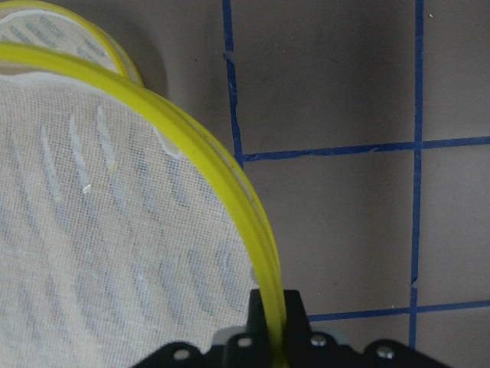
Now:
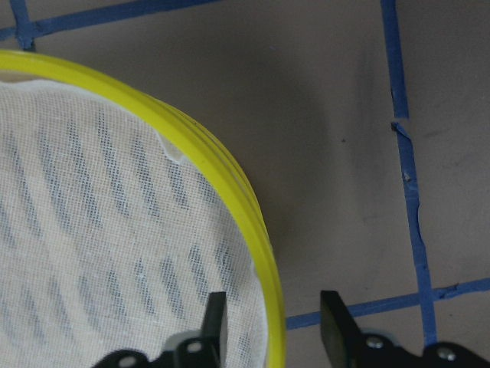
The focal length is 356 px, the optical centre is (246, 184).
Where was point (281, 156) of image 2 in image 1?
[160, 65]
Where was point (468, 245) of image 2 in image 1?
[264, 131]
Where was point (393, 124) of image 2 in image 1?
[224, 54]
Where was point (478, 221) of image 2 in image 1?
[271, 117]
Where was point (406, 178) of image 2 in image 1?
[230, 86]
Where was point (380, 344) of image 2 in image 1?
on the gripper
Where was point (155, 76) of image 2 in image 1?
[92, 11]
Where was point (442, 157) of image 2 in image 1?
[252, 77]
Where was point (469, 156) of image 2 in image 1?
[267, 78]
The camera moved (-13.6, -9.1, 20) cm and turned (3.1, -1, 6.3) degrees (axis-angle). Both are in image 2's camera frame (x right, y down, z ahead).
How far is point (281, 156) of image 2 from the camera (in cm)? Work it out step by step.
Same point in image 1: (160, 65)
Lens distortion: small
Corrected for the turn = (160, 65) rotated by (-3.1, 1, -6.3) degrees = (157, 96)
Parallax in x = 157 − 281 = -124 px
Pixels from centre = 157 − 246 = -89 px
Depth = (focal length × move right − pixels from centre × move ahead) / parallax = (356 × (-13.6) − (-89) × 20) / (-124) = (-4841.6 − (-1780)) / (-124) = -3061.6 / (-124) = 24.7 cm
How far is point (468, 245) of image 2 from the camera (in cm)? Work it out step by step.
Same point in image 1: (264, 131)
Lens distortion: small
Corrected for the turn = (264, 131) rotated by (-3.1, 1, -6.3) degrees = (265, 148)
Parallax in x = 265 − 468 = -203 px
Pixels from centre = 265 − 246 = 19 px
Depth = (focal length × move right − pixels from centre × move ahead) / parallax = (356 × (-13.6) − 19 × 20) / (-203) = (-4841.6 − 380) / (-203) = -5221.6 / (-203) = 25.7 cm
